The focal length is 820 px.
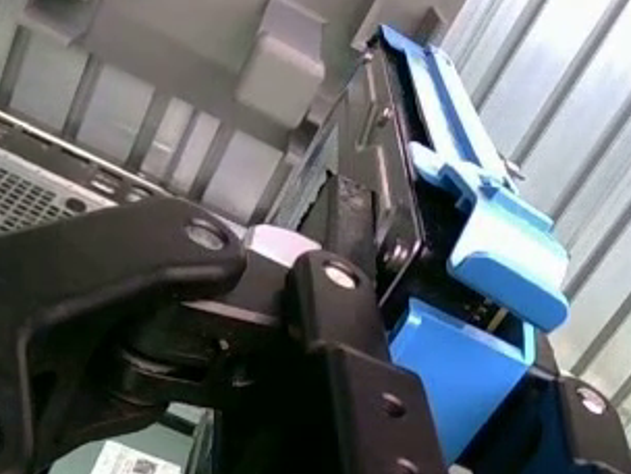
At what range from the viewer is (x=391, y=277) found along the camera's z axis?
0.436 ft

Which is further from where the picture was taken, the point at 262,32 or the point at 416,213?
the point at 262,32

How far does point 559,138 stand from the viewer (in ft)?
1.573

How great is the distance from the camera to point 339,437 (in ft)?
0.262

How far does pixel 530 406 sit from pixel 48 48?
1.335ft

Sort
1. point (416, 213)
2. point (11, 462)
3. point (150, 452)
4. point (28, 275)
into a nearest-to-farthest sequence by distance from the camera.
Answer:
point (11, 462), point (28, 275), point (416, 213), point (150, 452)

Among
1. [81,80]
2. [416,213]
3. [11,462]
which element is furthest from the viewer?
[81,80]

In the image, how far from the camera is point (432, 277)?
0.436 ft

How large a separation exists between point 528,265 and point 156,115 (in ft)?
1.241

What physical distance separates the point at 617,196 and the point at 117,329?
17.54 inches

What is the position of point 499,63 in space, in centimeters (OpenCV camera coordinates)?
(10.2, -9.6, 46.3)

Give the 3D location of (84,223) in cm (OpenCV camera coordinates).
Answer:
(-2.8, -0.1, 10.0)

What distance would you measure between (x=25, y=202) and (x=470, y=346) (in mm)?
328

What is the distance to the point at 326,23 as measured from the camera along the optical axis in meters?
0.450

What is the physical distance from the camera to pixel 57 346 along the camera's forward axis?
86 mm

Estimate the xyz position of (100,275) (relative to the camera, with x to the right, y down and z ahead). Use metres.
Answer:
(-0.024, 0.004, 0.093)

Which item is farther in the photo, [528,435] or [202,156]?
[202,156]

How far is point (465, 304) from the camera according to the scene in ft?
0.437

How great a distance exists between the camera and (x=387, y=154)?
6.88 inches

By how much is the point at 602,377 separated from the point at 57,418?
1.676 ft

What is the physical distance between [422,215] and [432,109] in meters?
0.057

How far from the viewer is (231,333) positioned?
0.104 m

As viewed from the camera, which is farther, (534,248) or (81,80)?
(81,80)
